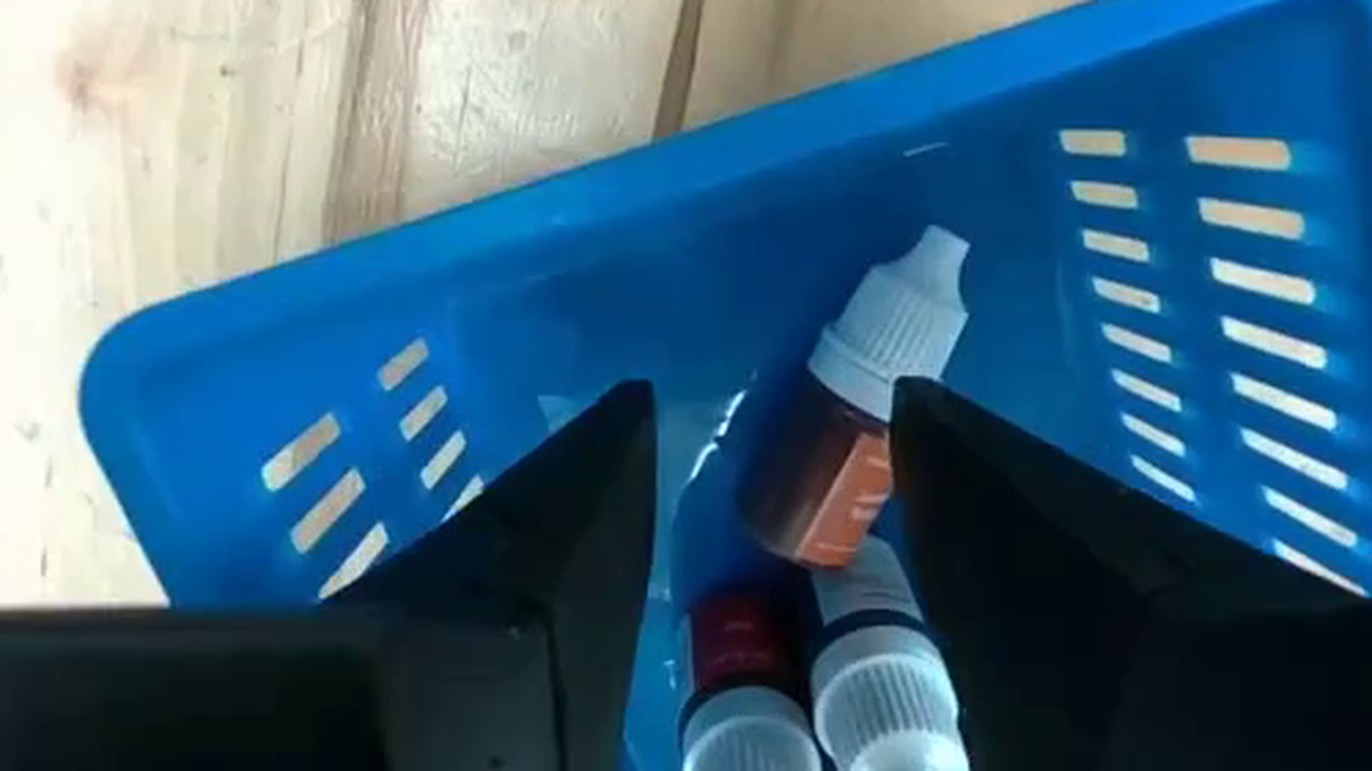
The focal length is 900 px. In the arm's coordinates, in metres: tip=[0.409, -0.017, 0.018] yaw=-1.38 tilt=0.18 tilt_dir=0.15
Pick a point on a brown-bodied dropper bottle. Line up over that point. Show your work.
Brown-bodied dropper bottle: at (846, 432)
Spot straight below the gripper: (782, 394)
Error right in the image ≈ 0.008 m
Error up in the image ≈ -0.002 m
Image right, in the arm's axes = (cos(yaw), sin(yaw)) = (cos(-1.38), sin(-1.38)) = (0.190, -0.982)
Image up, in the arm's axes = (-sin(yaw), cos(yaw)) = (0.982, 0.190)
Move = error right * image right + error up * image up = 0.008 * (0.190, -0.982) + (-0.002) * (0.982, 0.190) = (0.000, -0.008) m
New position = tip + move = (0.409, -0.017) + (0.000, -0.008) = (0.409, -0.025) m
Length of the move = sqrt(0.000^2 + (-0.008)^2) = 0.008 m
Lined up to begin with (within 0.02 m)? 0.008 < 0.02, so yes
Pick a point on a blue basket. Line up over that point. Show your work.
Blue basket: at (1208, 256)
Spot straight below the gripper: (782, 394)
Error right in the image ≈ 0.044 m
Error up in the image ≈ 0.023 m
Image right, in the arm's axes = (cos(yaw), sin(yaw)) = (cos(-1.38), sin(-1.38)) = (0.190, -0.982)
Image up, in the arm's axes = (-sin(yaw), cos(yaw)) = (0.982, 0.190)
Move = error right * image right + error up * image up = 0.044 * (0.190, -0.982) + 0.023 * (0.982, 0.190) = (0.031, -0.039) m
New position = tip + move = (0.409, -0.017) + (0.031, -0.039) = (0.440, -0.056) m
Length of the move = sqrt(0.031^2 + (-0.039)^2) = 0.050 m
Lined up to begin with (within 0.02 m)? 0.050 >= 0.02, so no
